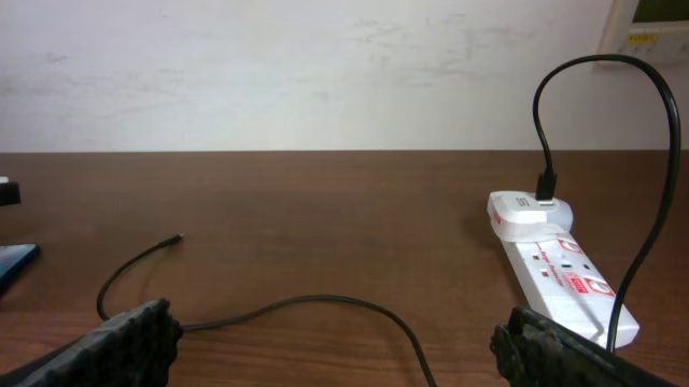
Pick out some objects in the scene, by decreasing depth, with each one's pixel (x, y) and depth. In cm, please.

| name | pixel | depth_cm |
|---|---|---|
| black plastic object | [546, 183] | 34.1 |
| white power strip | [558, 281] | 29.7 |

